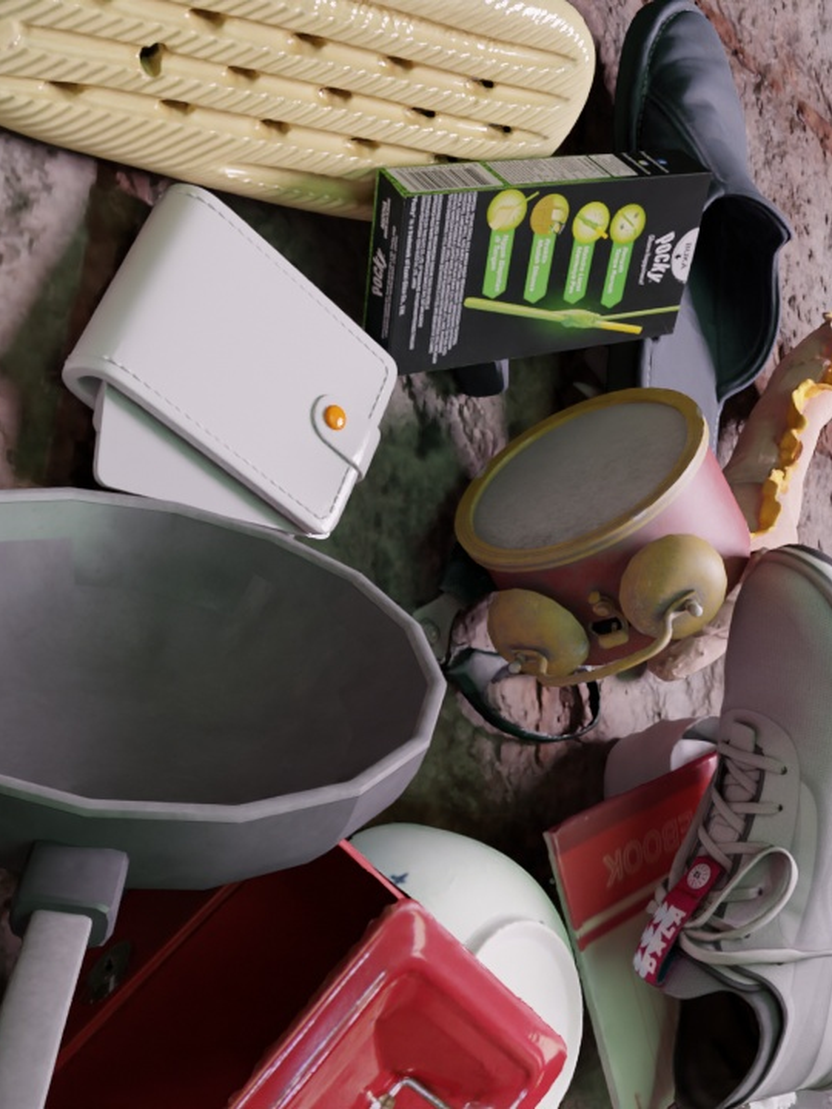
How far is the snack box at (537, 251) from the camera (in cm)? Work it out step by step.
Edge pixels: (368, 270), (696, 246)
True span ≈ 14.0 cm
Span in pixels = √((696 - 368)² + (270 - 246)²) = 329 px
Focal length ≈ 1410 px
Distance = focal length · true span / span in pixels = 1410 · 14.0 / 329 = 60.0 cm
